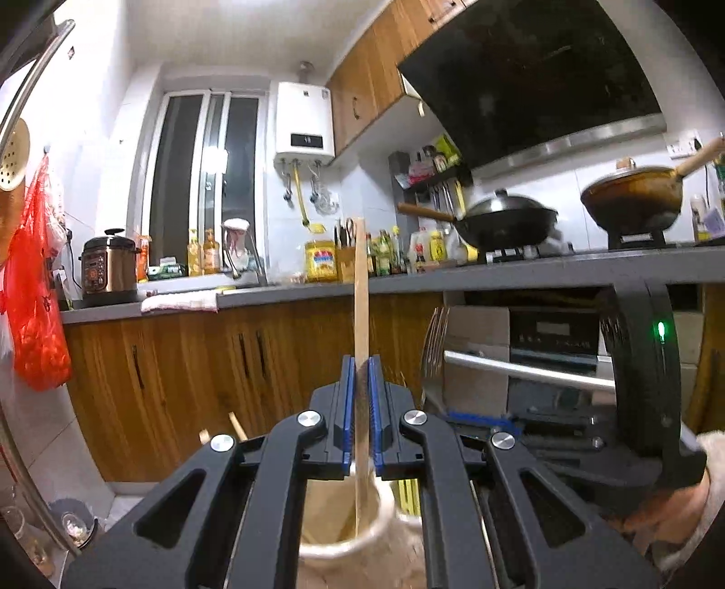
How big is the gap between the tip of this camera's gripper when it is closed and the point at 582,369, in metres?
0.45

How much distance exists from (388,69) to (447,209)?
0.74 metres

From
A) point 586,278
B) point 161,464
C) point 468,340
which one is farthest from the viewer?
point 161,464

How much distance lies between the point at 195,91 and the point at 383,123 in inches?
56.19

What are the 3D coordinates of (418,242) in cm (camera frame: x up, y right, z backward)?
(28.4, 30.0, -138.6)

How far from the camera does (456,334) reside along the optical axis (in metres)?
0.63

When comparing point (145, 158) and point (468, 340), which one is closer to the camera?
point (468, 340)

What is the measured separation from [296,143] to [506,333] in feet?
4.72

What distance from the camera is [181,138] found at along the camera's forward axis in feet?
4.32

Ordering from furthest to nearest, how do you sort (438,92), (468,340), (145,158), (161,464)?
(145,158) → (438,92) → (161,464) → (468,340)

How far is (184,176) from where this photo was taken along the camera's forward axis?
1356 millimetres

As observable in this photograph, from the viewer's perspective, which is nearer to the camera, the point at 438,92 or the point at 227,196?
the point at 438,92

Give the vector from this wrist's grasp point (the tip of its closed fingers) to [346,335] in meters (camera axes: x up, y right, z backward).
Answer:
(-0.110, -0.051, -0.953)

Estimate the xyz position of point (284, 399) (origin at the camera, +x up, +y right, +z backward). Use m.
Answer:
(-0.378, -0.278, -0.964)

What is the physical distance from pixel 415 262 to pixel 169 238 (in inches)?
54.81

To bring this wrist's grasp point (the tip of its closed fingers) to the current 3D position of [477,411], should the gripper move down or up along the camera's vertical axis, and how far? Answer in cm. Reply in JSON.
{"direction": "down", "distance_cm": 23.0}

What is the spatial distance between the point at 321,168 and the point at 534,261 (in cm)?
148.0

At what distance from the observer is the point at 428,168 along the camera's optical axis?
1.25m

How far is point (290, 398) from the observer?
97.6 cm

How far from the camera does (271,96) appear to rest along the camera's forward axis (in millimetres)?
1446

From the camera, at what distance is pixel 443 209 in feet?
4.19

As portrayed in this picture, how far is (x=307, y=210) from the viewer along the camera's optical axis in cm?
156.8

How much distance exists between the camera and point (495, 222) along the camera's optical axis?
69.5 centimetres

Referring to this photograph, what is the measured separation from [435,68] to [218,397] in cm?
148.0

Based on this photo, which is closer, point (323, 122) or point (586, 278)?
point (586, 278)

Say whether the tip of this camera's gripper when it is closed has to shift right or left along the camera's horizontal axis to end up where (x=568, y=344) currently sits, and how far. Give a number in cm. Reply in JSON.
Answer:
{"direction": "right", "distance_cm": 36.1}

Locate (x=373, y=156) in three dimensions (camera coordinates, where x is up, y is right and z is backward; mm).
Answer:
(834, 83, -1496)
